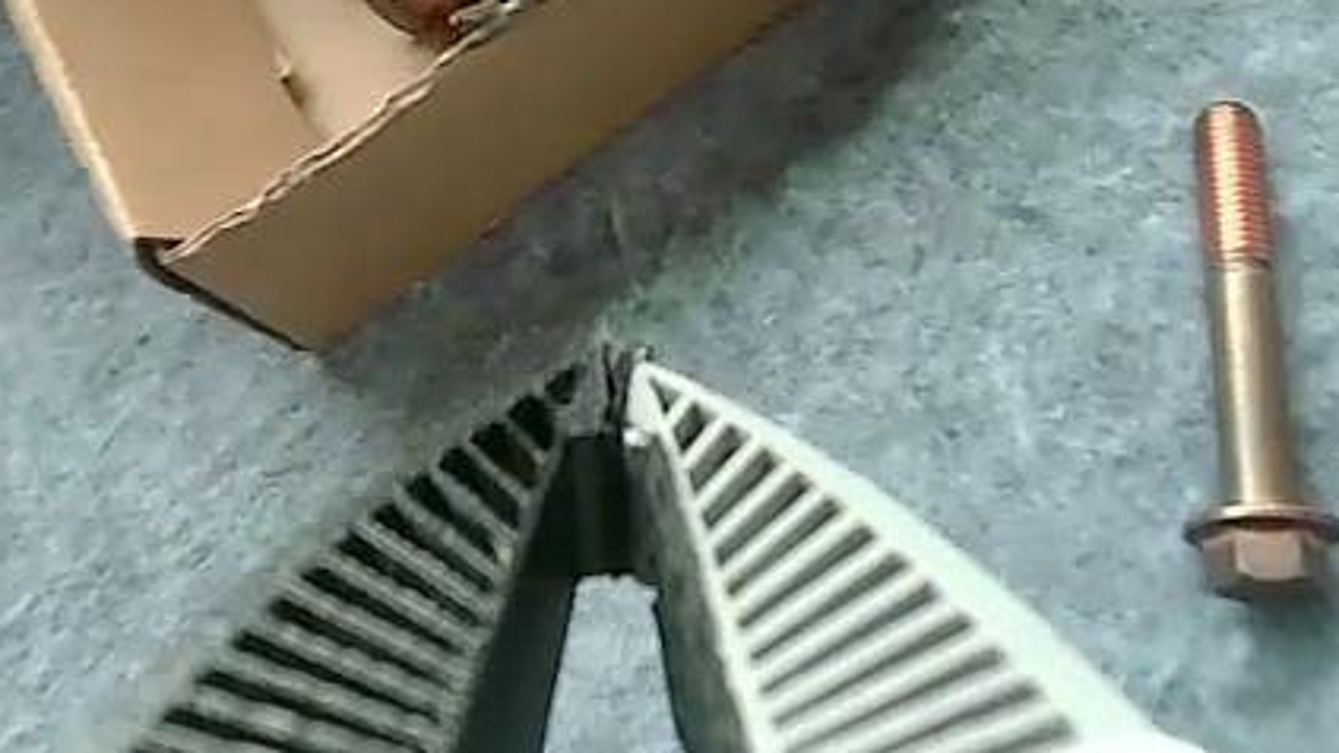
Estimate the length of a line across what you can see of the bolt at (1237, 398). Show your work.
Actual span ≈ 6.1 cm
Edges: (1196, 197), (1277, 591)
Span in the image = √((1277 − 1196)² + (591 − 197)²) = 402 px
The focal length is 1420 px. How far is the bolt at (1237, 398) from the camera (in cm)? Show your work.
Depth = focal length × actual span ÷ span in the image = 1420 × 6.1 ÷ 402 = 21.5 cm
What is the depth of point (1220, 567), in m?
0.191
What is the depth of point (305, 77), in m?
0.278
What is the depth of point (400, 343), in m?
0.250
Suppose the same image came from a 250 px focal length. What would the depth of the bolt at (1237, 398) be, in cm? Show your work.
Depth = focal length × actual span ÷ span in the image = 250 × 6.1 ÷ 402 = 3.8 cm
